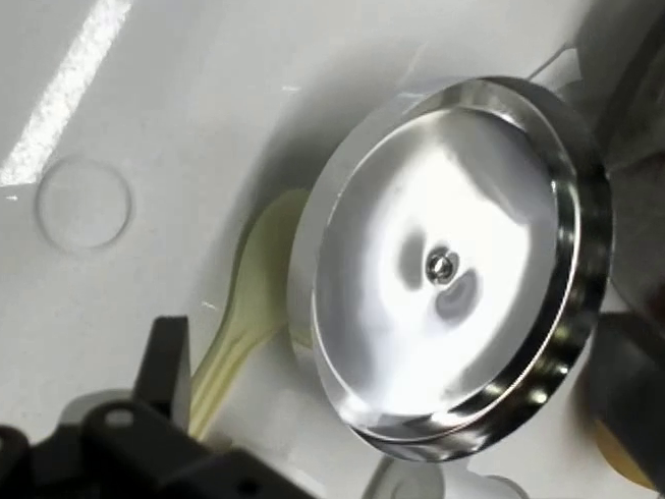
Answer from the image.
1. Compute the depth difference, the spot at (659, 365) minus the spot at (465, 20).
-0.138 m, approximately.
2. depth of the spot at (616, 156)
Roughly 0.305 m from the viewpoint.
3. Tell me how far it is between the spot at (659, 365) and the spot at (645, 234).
I'd say 0.194 m.
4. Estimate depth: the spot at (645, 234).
The camera is 0.320 m from the spot at (645, 234).
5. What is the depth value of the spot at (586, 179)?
I'd say 0.281 m.
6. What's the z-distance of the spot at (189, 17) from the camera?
Somewhere near 0.212 m.
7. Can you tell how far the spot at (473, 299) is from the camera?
It's roughly 0.277 m from the lens.
